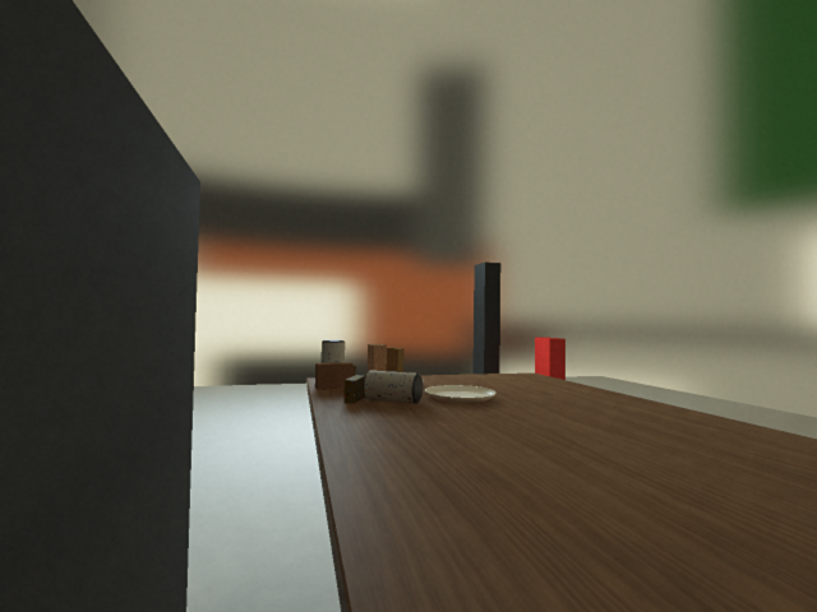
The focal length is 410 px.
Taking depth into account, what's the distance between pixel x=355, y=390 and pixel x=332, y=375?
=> 198 mm
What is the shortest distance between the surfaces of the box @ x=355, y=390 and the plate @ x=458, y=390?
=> 141 mm
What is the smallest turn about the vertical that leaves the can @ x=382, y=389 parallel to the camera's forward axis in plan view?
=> 70 degrees
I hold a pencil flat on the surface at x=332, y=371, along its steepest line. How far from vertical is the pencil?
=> 1 degree
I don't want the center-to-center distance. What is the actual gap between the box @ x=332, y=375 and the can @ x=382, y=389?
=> 141 mm
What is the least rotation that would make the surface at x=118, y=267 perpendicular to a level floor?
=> 0 degrees
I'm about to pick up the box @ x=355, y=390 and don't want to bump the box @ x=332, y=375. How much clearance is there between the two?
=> 119 mm
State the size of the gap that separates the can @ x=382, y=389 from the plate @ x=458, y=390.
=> 21 mm
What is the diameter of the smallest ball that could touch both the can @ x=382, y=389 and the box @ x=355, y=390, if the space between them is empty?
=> 9 mm
